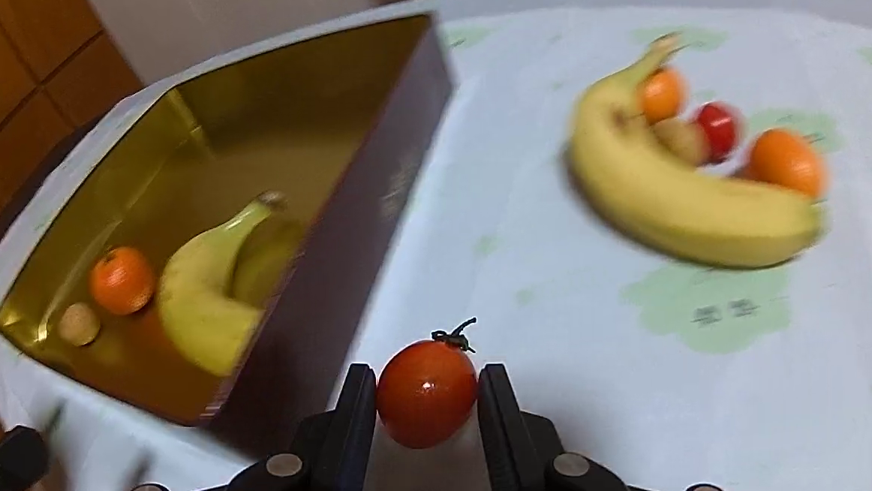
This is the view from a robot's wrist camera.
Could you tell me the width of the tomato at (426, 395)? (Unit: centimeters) 2.5 centimeters wide.
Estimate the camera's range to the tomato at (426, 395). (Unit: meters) Depth: 0.107 meters.
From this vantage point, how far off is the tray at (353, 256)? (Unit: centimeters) Somewhere near 17.8 centimeters.
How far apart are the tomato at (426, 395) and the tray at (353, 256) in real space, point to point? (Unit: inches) About 3.3 inches apart.
